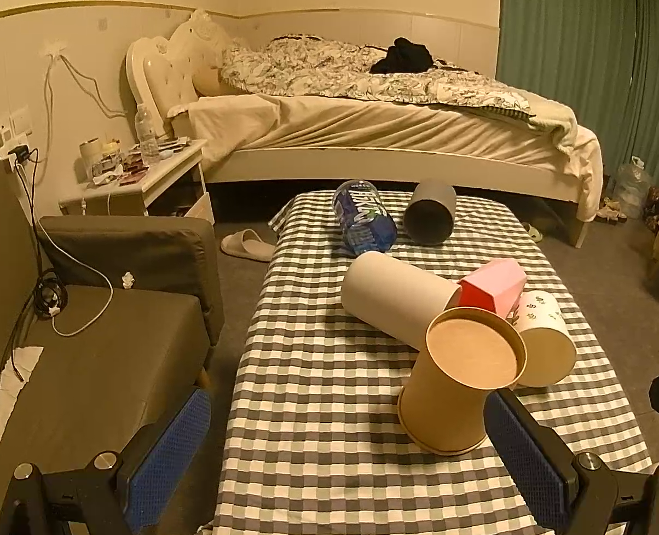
<question>Is the brown paper cup further back in the scene than the spot at column 409, row 422? Yes or no?</question>
<answer>No</answer>
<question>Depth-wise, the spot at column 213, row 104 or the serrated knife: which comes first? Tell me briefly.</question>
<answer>I can't spot any serrated knife.</answer>
<question>Can the camera see the white leaf-printed cup right now? Yes or no?</question>
<answer>Yes</answer>
<question>Tell me the distance from the viewpoint to the pink box. Tell me briefly.</question>
<answer>Around 0.29 m.</answer>
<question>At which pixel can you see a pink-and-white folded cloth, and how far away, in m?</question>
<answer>I can't find the pink-and-white folded cloth in this picture.</answer>
<question>Report the depth value at the checkered bench located at column 326, row 495. Tell me briefly.</question>
<answer>Approximately 0.20 m.</answer>
